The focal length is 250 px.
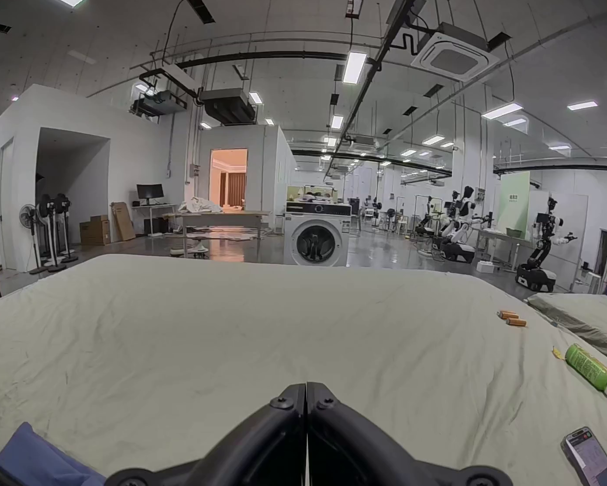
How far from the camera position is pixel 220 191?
24.861ft

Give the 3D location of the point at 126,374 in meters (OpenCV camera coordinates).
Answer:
(-0.304, 0.208, 0.309)

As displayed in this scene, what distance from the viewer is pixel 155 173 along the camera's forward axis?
230.33 inches

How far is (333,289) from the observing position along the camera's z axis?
2.556 ft

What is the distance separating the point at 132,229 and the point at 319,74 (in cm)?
712.5

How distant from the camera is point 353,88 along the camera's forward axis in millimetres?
7555

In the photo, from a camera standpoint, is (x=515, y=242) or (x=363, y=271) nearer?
(x=363, y=271)

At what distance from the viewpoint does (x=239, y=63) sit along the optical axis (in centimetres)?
634.1

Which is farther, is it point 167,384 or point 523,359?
point 523,359

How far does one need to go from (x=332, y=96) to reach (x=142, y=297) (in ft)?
31.852

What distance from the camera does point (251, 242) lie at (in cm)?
532.2

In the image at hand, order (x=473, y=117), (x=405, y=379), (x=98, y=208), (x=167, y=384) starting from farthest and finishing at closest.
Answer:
(x=473, y=117), (x=98, y=208), (x=405, y=379), (x=167, y=384)

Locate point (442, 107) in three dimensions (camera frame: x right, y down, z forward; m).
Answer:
(4.505, -4.681, 6.734)

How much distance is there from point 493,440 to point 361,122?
391.19 inches

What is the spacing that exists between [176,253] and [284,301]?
2.936 m

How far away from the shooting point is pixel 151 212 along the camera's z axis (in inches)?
208.09

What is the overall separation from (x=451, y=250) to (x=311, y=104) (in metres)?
7.375

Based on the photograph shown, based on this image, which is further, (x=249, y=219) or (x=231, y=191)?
(x=231, y=191)

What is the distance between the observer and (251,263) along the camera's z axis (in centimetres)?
105.3

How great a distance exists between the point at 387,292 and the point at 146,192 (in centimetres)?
612.0

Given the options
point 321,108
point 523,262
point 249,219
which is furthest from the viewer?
point 321,108

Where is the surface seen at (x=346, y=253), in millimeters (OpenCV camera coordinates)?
(387, 90, 2238)

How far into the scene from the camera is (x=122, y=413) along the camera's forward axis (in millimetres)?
229
